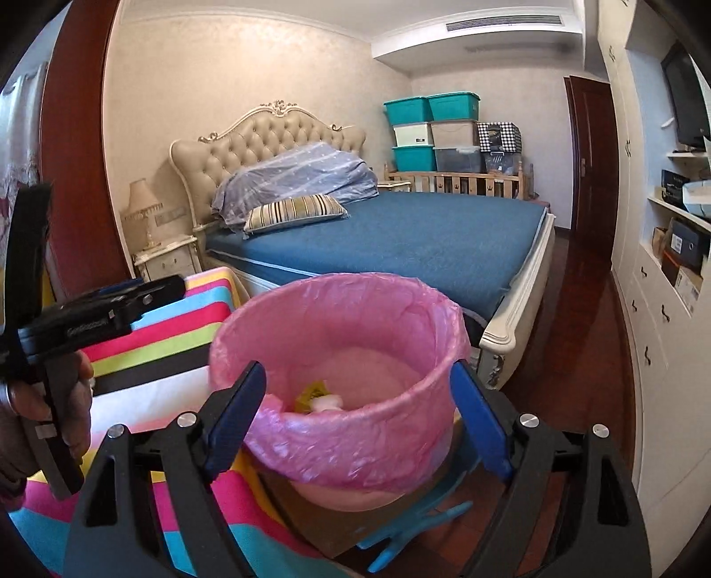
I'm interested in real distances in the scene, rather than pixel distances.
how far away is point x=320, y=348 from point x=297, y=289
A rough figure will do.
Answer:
In the real scene, point x=297, y=289 and point x=320, y=348 are separated by 91mm, point to point.
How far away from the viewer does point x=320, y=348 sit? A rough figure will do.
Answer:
From the lens, point x=320, y=348 is about 370mm away.
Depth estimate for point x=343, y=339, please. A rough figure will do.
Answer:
From where the picture was taken, point x=343, y=339 is about 375mm away.
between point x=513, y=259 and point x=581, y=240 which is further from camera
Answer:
Comparing point x=581, y=240 and point x=513, y=259, the more distant object is point x=581, y=240.
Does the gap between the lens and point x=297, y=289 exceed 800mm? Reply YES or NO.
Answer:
NO
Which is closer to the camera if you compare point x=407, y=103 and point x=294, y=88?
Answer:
From the camera's viewpoint, the closer of point x=407, y=103 and point x=294, y=88 is point x=294, y=88.
